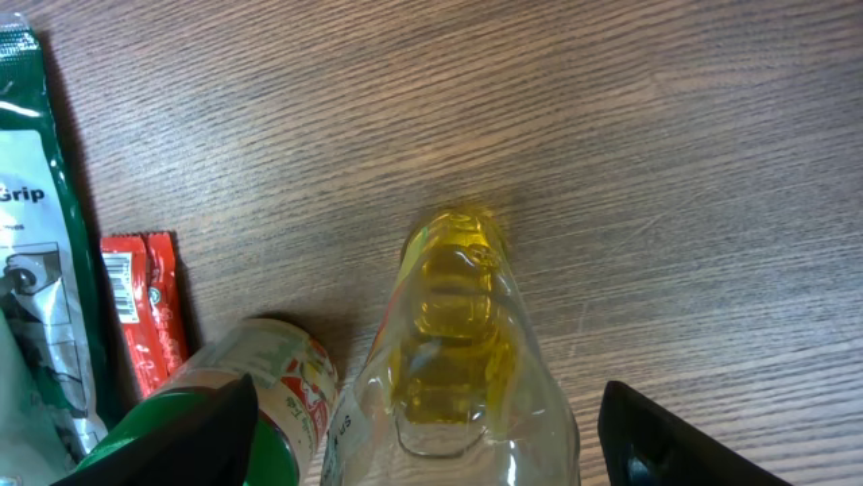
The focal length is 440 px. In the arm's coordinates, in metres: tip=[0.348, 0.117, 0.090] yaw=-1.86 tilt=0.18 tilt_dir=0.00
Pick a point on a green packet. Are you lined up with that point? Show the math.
Green packet: at (49, 299)
Going straight down, the gripper lands at: (440, 263)
Gap right in the image ≈ -0.175 m
Gap up in the image ≈ -0.016 m
Image right, in the arm's axes = (cos(yaw), sin(yaw)) = (cos(-1.86), sin(-1.86)) = (-0.285, -0.958)
Image up, in the arm's axes = (-sin(yaw), cos(yaw)) = (0.958, -0.285)
Move = gap right * image right + gap up * image up = -0.175 * (-0.285, -0.958) + (-0.016) * (0.958, -0.285) = (0.035, 0.172) m
New position = tip + move = (0.348, 0.117) + (0.035, 0.172) = (0.383, 0.289) m
Length of the move = sqrt(0.035^2 + 0.172^2) = 0.176 m
Lined up (within 0.02 m)? 0.176 >= 0.02, so no
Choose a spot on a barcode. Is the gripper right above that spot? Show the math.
Barcode: at (117, 261)
Going straight down, the gripper lands at: (440, 263)
Gap right in the image ≈ -0.145 m
Gap up in the image ≈ 0.000 m
Image right, in the arm's axes = (cos(yaw), sin(yaw)) = (cos(-1.86), sin(-1.86)) = (-0.285, -0.958)
Image up, in the arm's axes = (-sin(yaw), cos(yaw)) = (0.958, -0.285)
Move = gap right * image right + gap up * image up = -0.145 * (-0.285, -0.958) + 0.000 * (0.958, -0.285) = (0.041, 0.139) m
New position = tip + move = (0.348, 0.117) + (0.041, 0.139) = (0.389, 0.256) m
Length of the move = sqrt(0.041^2 + 0.139^2) = 0.145 m
Lined up (within 0.02 m)? 0.145 >= 0.02, so no
